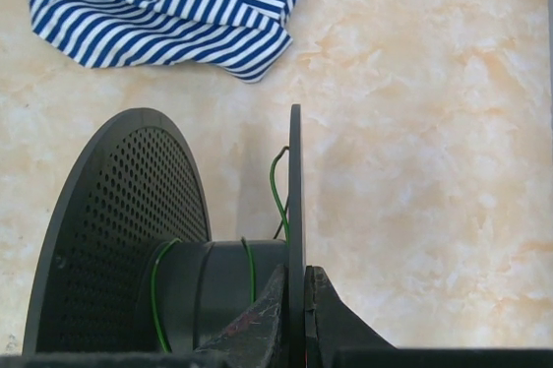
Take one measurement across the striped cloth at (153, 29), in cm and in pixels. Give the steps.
Physical span ≈ 19.9 cm
Endpoints: (33, 29), (284, 29)
Apparent span = 284 − 33 = 251 px
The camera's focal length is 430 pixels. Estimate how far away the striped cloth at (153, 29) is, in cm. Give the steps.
Depth = focal length × physical span / apparent span = 430 × 19.9 / 251 = 34.1 cm
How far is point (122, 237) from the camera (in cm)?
14.6
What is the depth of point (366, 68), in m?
0.39
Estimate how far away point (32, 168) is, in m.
0.34
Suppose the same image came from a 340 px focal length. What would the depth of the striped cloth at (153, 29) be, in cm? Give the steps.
Depth = focal length × physical span / apparent span = 340 × 19.9 / 251 = 27.0 cm
